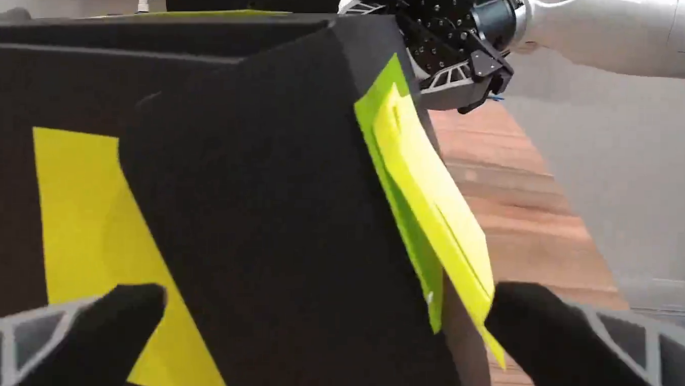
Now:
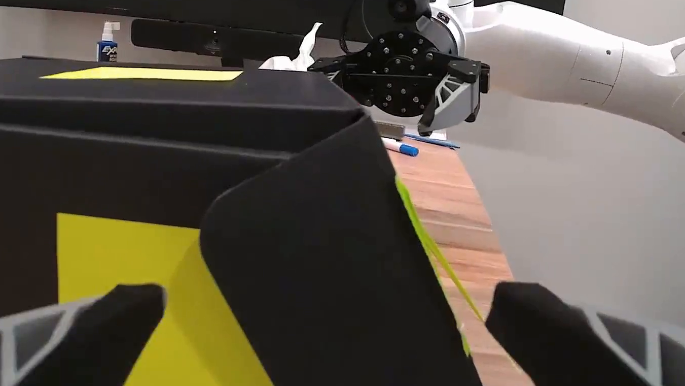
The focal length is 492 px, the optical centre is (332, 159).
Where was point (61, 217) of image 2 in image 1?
moved
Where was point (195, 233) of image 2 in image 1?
moved
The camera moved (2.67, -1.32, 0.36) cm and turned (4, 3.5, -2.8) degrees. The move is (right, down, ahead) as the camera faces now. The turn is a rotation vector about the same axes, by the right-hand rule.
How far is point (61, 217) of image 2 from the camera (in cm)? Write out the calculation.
Same point in image 1: it moved, so can't triangulate
Estimated depth ≈ 12.7 cm
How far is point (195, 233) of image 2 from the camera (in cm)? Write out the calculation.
Same point in image 1: it moved, so can't triangulate
Estimated depth ≈ 13.0 cm
